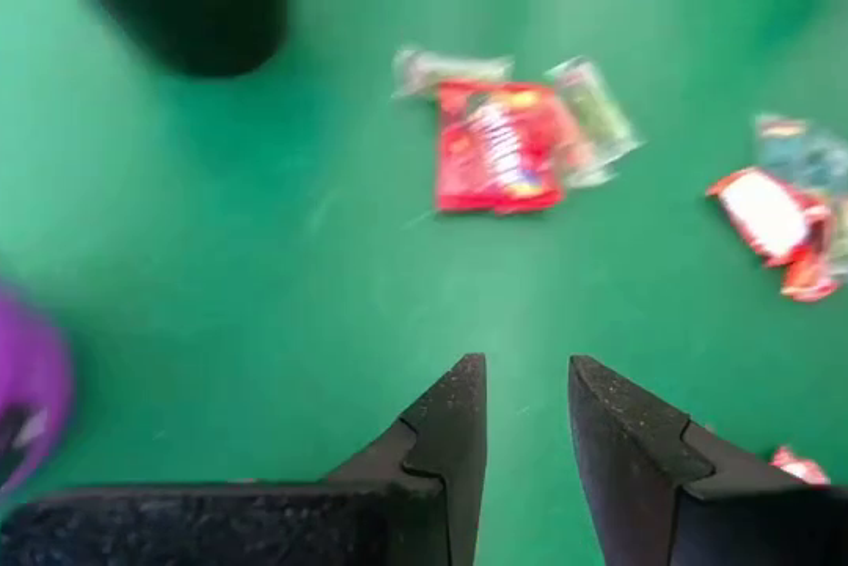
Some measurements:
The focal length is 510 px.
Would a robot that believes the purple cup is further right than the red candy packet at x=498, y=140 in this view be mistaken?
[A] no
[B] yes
[B]
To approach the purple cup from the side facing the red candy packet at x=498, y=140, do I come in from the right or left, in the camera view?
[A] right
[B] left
[A]
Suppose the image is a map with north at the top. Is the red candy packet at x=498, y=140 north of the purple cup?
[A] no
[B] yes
[B]
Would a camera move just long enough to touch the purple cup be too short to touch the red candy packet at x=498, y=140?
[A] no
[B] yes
[B]
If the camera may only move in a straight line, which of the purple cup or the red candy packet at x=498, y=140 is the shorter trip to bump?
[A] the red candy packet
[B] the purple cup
[B]
